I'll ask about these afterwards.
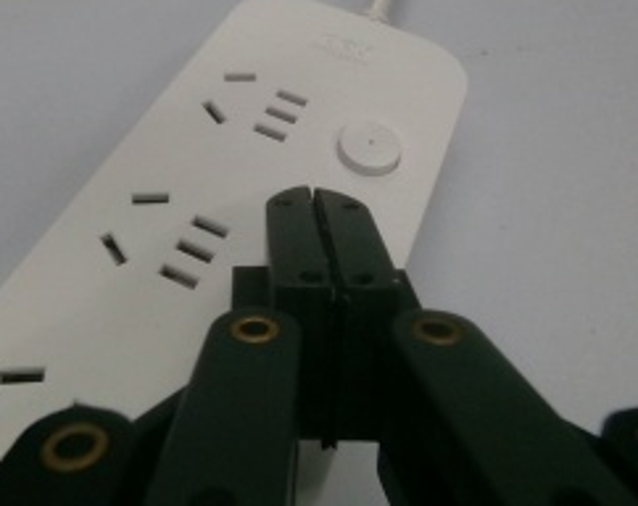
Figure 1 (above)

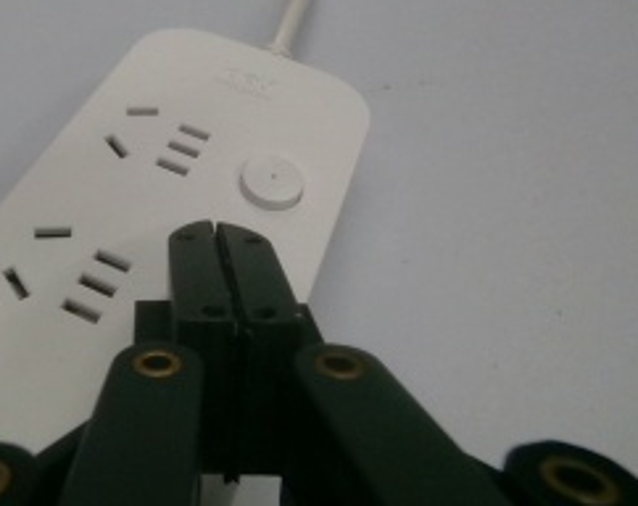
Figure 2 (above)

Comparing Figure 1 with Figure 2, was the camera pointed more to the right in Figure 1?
no
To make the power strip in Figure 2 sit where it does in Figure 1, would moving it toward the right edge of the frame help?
yes
